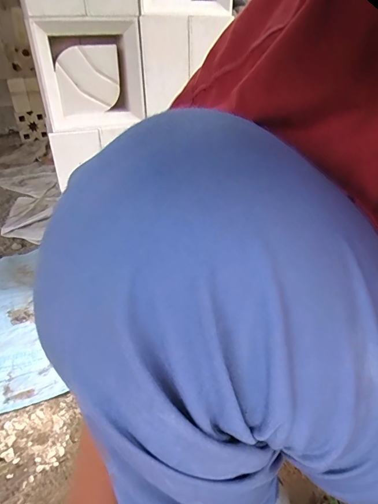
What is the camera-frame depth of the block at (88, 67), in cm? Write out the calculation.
Edges: (36, 74), (142, 74)
Real span across the line of sight ≈ 22.8 cm
Apparent span = 142 - 36 = 106 px
Focal length ≈ 340 px
Distance from the camera = focal length · real span / apparent span = 340 · 22.8 / 106 = 73.1 cm
